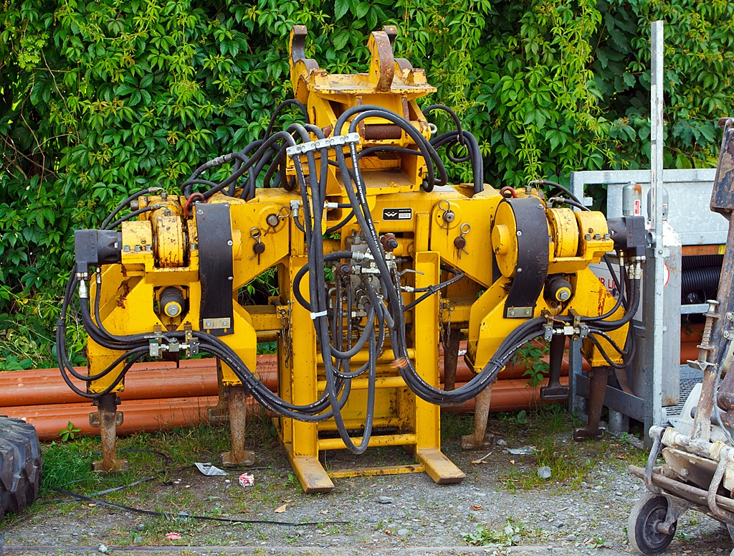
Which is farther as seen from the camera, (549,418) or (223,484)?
(549,418)

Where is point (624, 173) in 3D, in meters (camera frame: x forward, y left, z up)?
(5.52, -1.63, 0.66)

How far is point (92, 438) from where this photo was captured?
557 cm

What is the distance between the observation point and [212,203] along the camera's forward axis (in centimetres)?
454

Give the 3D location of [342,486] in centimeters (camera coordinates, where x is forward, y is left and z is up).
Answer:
(476, 13, -113)

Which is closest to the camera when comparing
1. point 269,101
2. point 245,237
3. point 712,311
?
point 712,311

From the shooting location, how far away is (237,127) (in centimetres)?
699

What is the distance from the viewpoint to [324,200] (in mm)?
4141

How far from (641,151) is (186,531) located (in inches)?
198

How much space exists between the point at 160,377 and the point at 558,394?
268 centimetres

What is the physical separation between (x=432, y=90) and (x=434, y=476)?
6.85 feet

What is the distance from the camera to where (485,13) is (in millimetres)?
7219

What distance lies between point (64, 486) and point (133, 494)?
0.39m

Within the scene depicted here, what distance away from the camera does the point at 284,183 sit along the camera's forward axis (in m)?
4.96

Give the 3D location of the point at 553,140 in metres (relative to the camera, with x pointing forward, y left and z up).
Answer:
(6.91, -1.47, 1.08)

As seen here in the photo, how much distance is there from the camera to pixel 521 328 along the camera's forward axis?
15.6 feet

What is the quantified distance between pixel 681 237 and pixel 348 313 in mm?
2358

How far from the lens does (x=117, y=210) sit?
5086mm

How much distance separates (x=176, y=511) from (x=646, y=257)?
2911 millimetres

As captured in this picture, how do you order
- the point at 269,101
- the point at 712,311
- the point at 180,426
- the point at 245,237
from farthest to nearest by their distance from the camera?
the point at 269,101 > the point at 180,426 > the point at 245,237 > the point at 712,311

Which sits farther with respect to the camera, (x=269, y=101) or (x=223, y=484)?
(x=269, y=101)

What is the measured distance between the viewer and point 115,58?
6570mm
